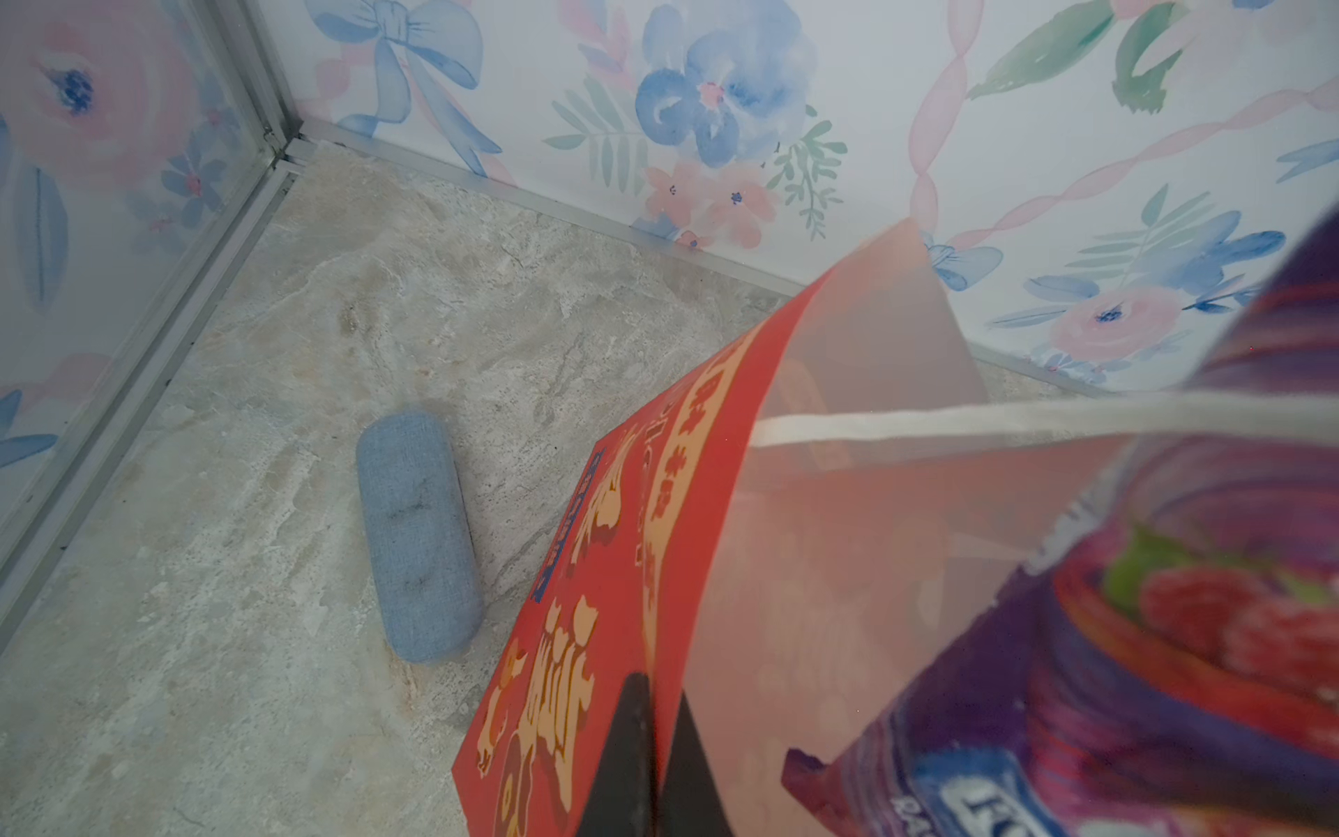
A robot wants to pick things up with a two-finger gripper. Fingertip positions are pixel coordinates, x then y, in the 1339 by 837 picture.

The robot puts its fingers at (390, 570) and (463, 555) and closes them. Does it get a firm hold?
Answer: No

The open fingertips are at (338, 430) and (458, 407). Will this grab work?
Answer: No

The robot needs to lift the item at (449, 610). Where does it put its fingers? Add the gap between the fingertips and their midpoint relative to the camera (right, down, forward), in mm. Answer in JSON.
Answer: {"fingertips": [[354, 552], [483, 515]], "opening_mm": 82, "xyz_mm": [-167, 68, 331]}

